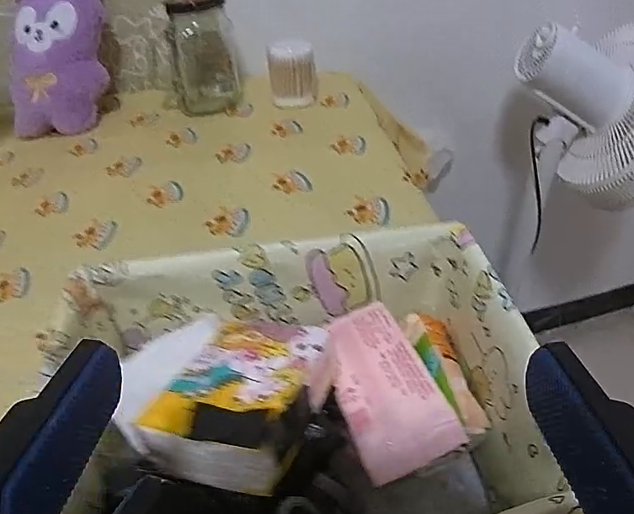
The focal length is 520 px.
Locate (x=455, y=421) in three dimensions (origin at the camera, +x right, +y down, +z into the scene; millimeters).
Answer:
(52, 64, 187)

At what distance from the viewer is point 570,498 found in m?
0.139

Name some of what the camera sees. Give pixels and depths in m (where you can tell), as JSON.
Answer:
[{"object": "white floor fan", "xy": [620, 116], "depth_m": 0.596}, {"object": "glass jar", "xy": [205, 61]}, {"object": "cotton-swab tub", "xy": [291, 72], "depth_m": 0.580}]

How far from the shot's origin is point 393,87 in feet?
2.452

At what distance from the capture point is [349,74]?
69.0cm

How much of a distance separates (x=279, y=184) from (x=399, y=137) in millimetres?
357

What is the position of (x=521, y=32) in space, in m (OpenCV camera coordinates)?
(0.325, -0.349, 0.719)

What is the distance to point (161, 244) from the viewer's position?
16.11 inches

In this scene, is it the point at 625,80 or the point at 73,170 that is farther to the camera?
the point at 625,80

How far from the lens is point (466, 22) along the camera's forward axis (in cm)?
69.6

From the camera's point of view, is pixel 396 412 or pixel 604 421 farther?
pixel 396 412

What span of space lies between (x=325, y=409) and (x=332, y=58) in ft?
1.984

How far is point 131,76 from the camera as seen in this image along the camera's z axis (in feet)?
2.188

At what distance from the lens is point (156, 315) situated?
0.250m

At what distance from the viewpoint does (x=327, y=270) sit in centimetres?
25.0

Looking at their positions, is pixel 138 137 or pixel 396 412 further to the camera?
pixel 138 137

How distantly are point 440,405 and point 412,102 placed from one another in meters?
0.655

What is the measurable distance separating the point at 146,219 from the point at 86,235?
0.057 m
